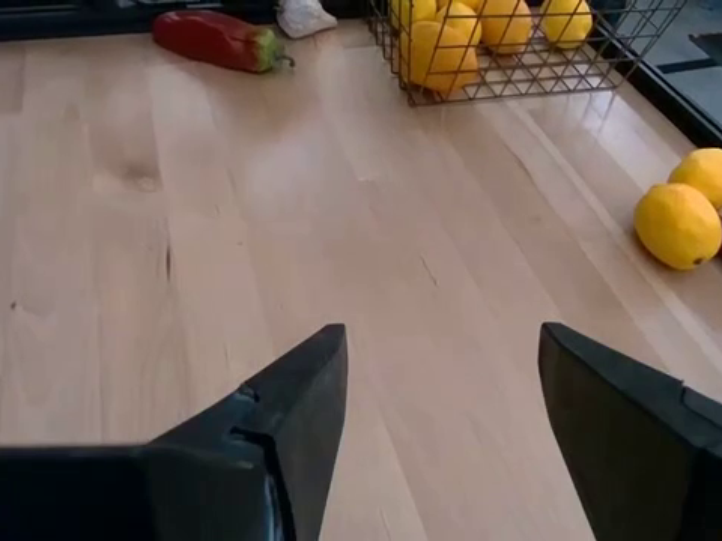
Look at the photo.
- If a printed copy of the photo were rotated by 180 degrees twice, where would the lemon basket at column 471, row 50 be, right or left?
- Right.
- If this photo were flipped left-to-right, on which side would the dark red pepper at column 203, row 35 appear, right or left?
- Right.
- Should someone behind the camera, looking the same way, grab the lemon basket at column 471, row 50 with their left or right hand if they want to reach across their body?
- Left.
